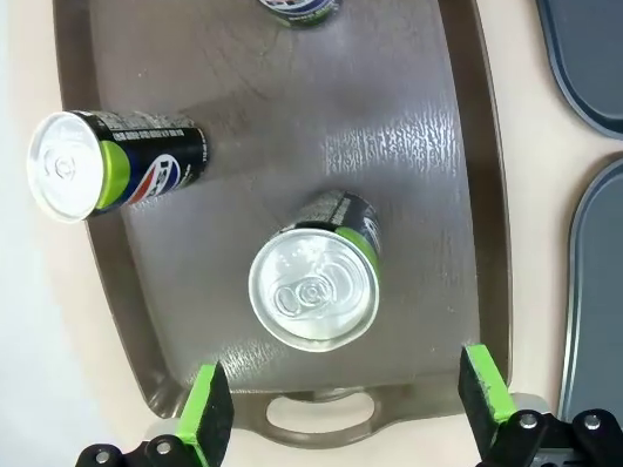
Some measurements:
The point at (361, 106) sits 25.7 cm from the camera.
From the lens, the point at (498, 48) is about 23.6 cm away.
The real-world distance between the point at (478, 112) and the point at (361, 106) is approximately 7.2 cm.
